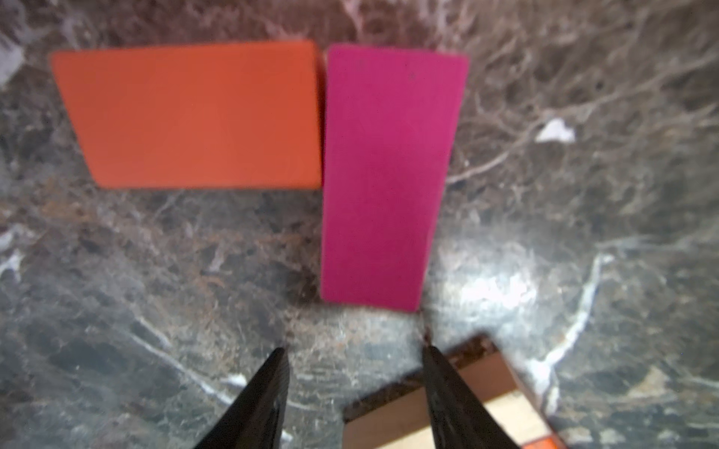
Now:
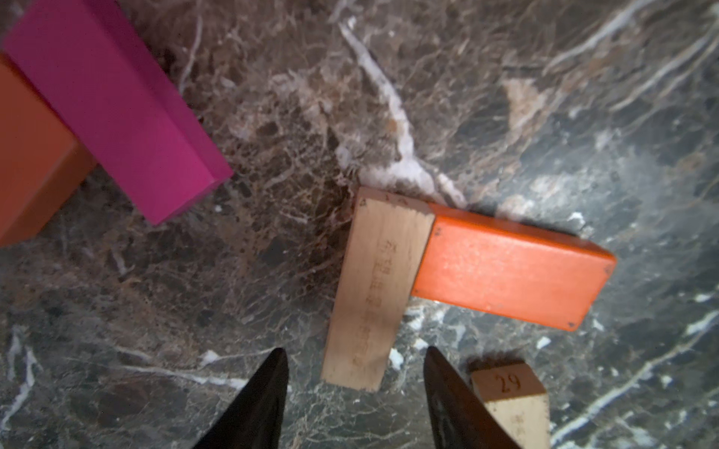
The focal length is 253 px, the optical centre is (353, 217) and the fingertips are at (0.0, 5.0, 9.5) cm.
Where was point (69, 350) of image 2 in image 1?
[74, 285]
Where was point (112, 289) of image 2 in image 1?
[185, 273]
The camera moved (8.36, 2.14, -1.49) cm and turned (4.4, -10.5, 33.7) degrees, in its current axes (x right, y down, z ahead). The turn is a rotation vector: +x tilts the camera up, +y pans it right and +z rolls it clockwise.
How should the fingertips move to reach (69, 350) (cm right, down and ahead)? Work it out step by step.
In image 1: (74, 285)
Lens distortion: small
Corrected for the turn = (74, 285) rotated by (-4.4, 10.5, -33.7) degrees = (226, 412)
Shift in x = 226 - 69 = 157 px
Pixels from centre = 226 - 353 = -127 px
Depth = (focal length * move right - pixels from centre * move ahead) / shift = (253 * 8.36 - (-127) * (-1.49)) / 157 = (2115.08 - 189.23) / 157 = 1925.85 / 157 = 12.3 cm
Right of the camera ~ -13.9 cm
Down from the camera ~ 6.1 cm
Offset = (right, down, depth) - fingertips = (-13.9, 6.1, 12.3) - (0.0, 5.0, 9.5) = (-13.9, 1.1, 2.8) cm
Between the fingers? no
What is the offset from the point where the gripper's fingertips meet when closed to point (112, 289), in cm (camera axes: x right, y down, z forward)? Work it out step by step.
In image 1: (185, 273)
Lens distortion: small
Corrected for the turn = (185, 273) rotated by (-4.4, 10.5, -33.7) degrees = (298, 355)
Shift in x = 298 - 112 = 186 px
Pixels from centre = 298 - 353 = -55 px
Depth = (focal length * move right - pixels from centre * move ahead) / shift = (253 * 8.36 - (-55) * (-1.49)) / 186 = (2115.08 - 81.95) / 186 = 2033.13 / 186 = 10.9 cm
Right of the camera ~ -10.4 cm
Down from the camera ~ 2.9 cm
Offset = (right, down, depth) - fingertips = (-10.4, 2.9, 10.9) - (0.0, 5.0, 9.5) = (-10.4, -2.1, 1.4) cm
Between the fingers? no
